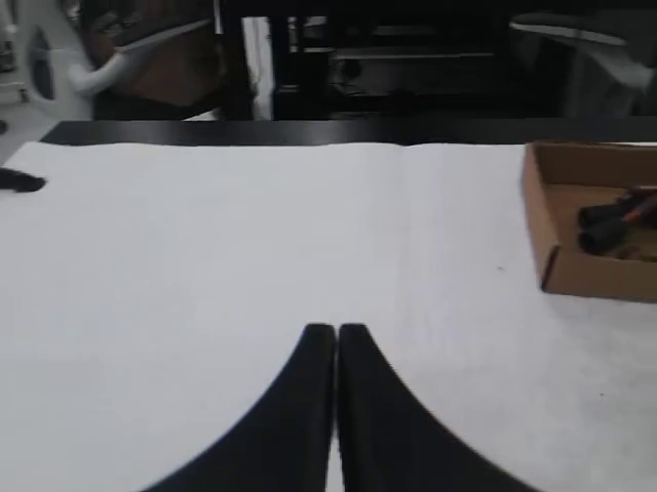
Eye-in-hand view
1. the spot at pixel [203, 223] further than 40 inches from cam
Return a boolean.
false
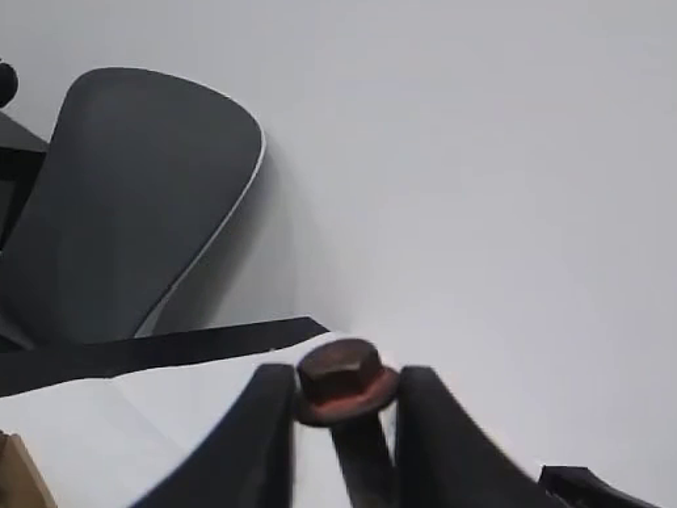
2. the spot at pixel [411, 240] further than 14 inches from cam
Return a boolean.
true
